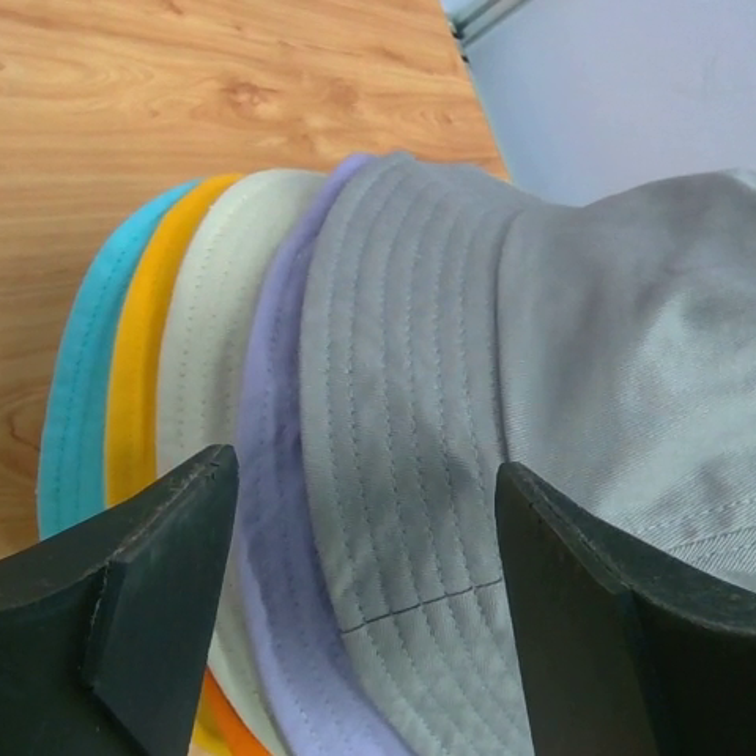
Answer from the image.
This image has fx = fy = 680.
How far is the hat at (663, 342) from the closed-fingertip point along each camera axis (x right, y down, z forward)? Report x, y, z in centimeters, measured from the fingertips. 6.9, -2.8, 0.7
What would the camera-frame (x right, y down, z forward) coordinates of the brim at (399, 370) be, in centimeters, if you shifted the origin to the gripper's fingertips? 0.8, -2.2, 1.9
